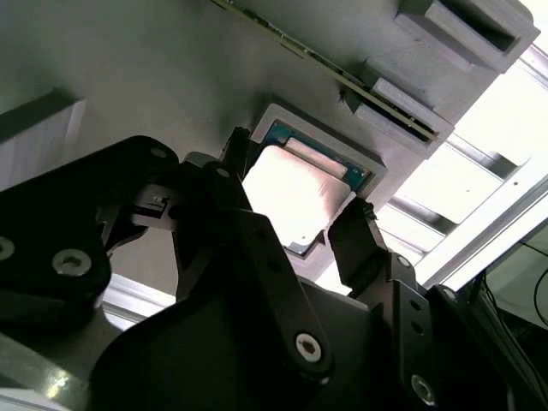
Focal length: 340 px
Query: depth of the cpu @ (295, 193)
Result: around 14.7 cm
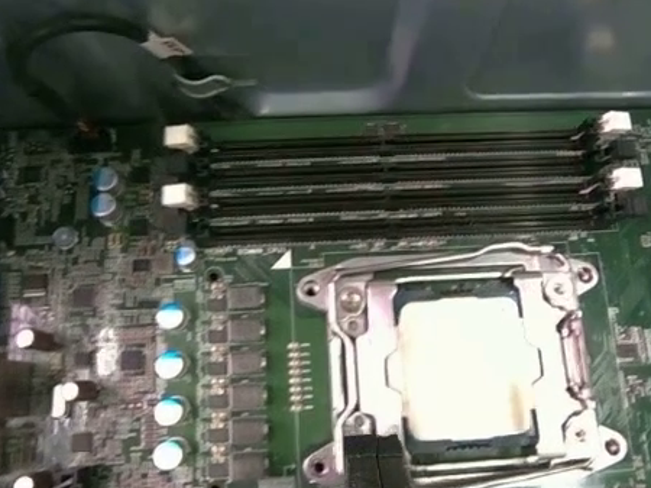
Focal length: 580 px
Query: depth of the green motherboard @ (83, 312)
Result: around 18.9 cm
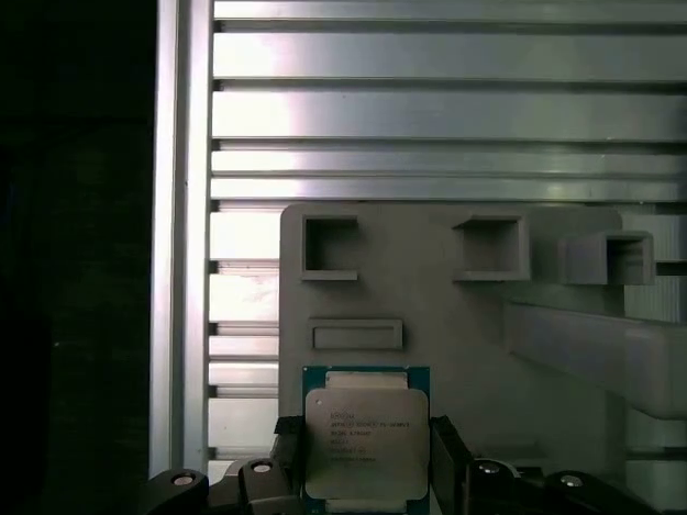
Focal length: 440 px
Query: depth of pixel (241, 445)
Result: around 27.5 cm
